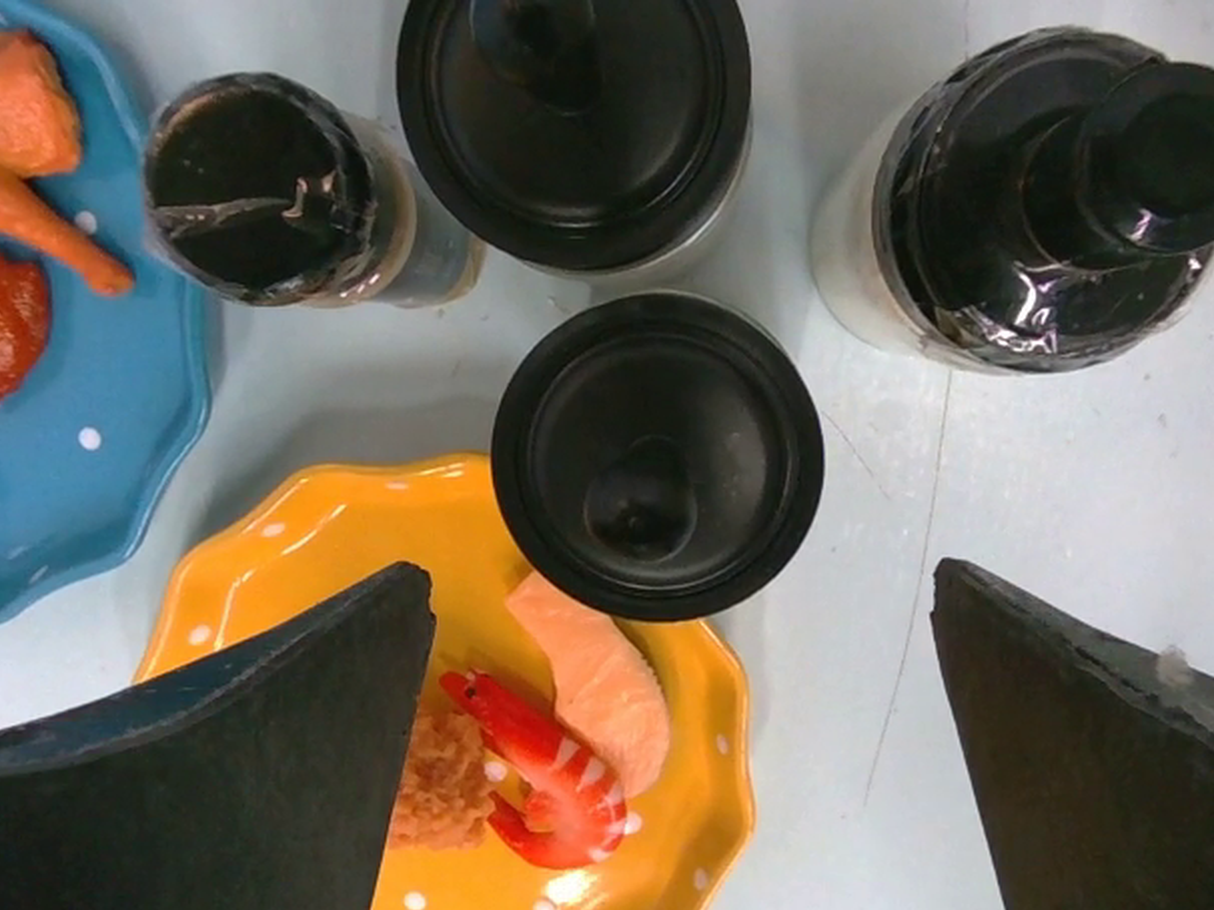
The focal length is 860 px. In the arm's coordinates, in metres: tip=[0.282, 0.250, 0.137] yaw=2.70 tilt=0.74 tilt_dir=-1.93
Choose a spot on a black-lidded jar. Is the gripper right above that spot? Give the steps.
Black-lidded jar: at (573, 99)
Spot straight below the gripper: (686, 565)
Error right in the image ≈ -0.018 m
Error up in the image ≈ 0.081 m
Image right, in the arm's axes = (cos(yaw), sin(yaw)) = (cos(2.70), sin(2.70)) = (-0.904, 0.427)
Image up, in the arm's axes = (-sin(yaw), cos(yaw)) = (-0.427, -0.904)
Move = error right * image right + error up * image up = -0.018 * (-0.904, 0.427) + 0.081 * (-0.427, -0.904) = (-0.018, -0.081) m
Target = tip + move = (0.282, 0.250) + (-0.018, -0.081) = (0.264, 0.169) m
Distance to move = sqrt((-0.018)^2 + (-0.081)^2) = 0.083 m
Lined up (within 0.02 m)? 0.083 >= 0.02, so no
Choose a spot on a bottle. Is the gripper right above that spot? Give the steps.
Bottle: at (1028, 211)
Spot straight below the gripper: (686, 565)
Error right in the image ≈ 0.055 m
Error up in the image ≈ 0.062 m
Image right, in the arm's axes = (cos(yaw), sin(yaw)) = (cos(2.70), sin(2.70)) = (-0.904, 0.427)
Image up, in the arm's axes = (-sin(yaw), cos(yaw)) = (-0.427, -0.904)
Move = error right * image right + error up * image up = 0.055 * (-0.904, 0.427) + 0.062 * (-0.427, -0.904) = (-0.076, -0.033) m
Target = tip + move = (0.282, 0.250) + (-0.076, -0.033) = (0.206, 0.217) m
Distance to move = sqrt((-0.076)^2 + (-0.033)^2) = 0.083 m
Lined up (within 0.02 m)? 0.083 >= 0.02, so no
